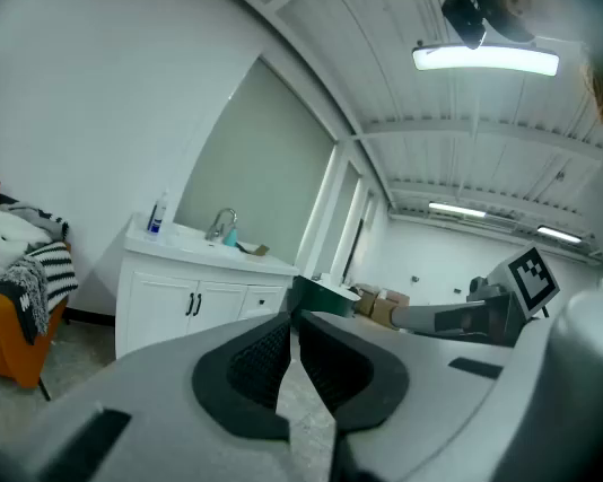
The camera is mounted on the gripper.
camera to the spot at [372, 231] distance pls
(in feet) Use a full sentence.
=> The z-distance from the camera to the spot at [372, 231] is 12.5 ft.
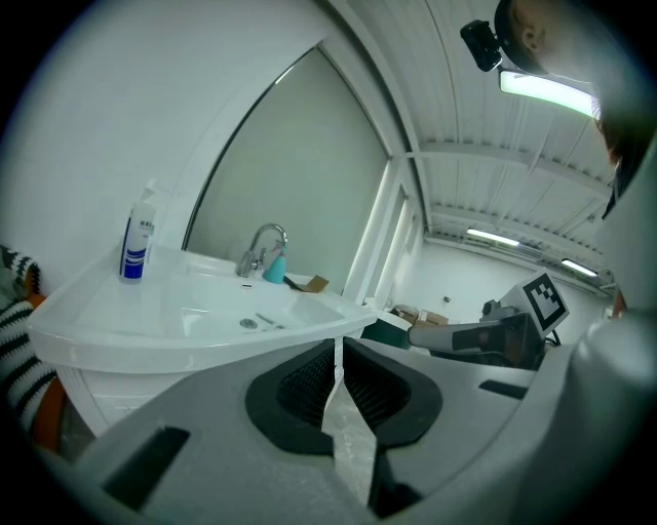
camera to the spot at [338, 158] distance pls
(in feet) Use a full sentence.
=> The z-distance from the camera to the spot at [338, 158] is 3.9 ft.
